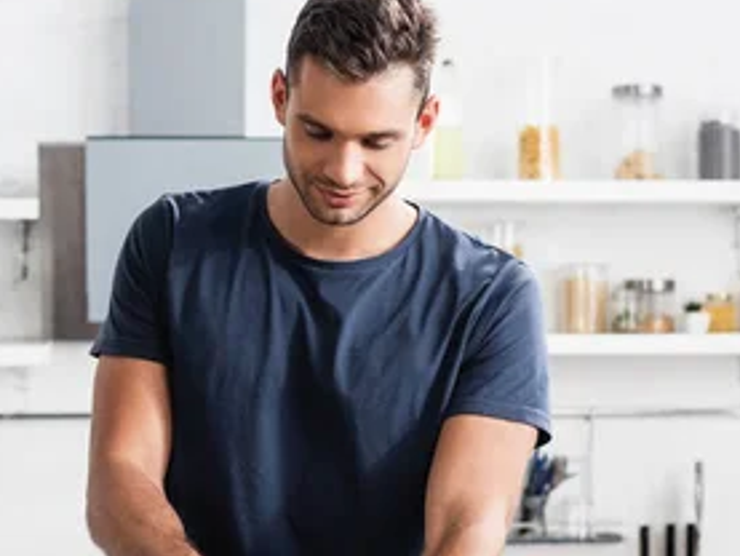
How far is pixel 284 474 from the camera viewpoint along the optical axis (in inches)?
107

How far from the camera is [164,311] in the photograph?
2.77m

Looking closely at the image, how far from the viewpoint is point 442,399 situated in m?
2.73

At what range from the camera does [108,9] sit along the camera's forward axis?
199 inches

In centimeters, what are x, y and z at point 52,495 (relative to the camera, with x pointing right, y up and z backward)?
(-76, -52, -506)

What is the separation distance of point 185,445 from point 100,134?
238cm

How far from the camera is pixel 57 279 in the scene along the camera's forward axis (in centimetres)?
492

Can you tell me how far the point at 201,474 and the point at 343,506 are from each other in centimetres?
19

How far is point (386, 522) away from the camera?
8.92ft

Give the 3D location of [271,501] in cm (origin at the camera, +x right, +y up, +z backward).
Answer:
(-12, -28, -270)

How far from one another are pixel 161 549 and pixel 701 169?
2.79 m

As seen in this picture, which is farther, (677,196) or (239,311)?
(677,196)

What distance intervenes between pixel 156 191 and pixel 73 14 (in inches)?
26.2

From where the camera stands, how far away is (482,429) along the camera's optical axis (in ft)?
8.77

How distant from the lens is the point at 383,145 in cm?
257

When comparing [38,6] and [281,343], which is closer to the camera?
[281,343]

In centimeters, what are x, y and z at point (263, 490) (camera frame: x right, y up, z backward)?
(-13, -27, -270)

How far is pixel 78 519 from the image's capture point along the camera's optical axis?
5.06 meters

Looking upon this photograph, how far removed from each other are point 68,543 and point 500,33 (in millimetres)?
1598

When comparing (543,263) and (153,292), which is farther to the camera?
(543,263)

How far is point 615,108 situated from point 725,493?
38.2 inches
